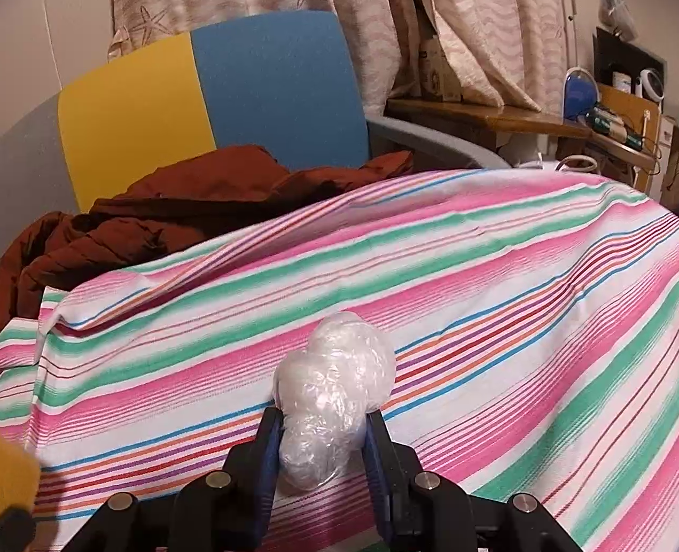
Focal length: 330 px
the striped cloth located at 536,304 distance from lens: 7.0 inches.
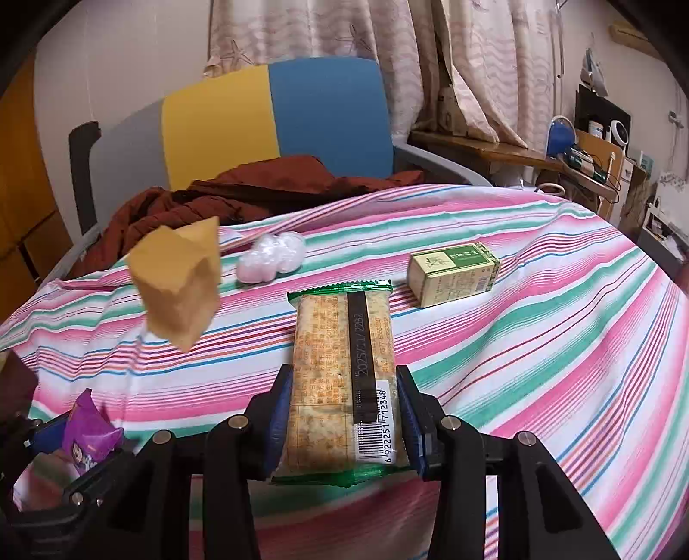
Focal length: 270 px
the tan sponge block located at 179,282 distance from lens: 5.3 inches.
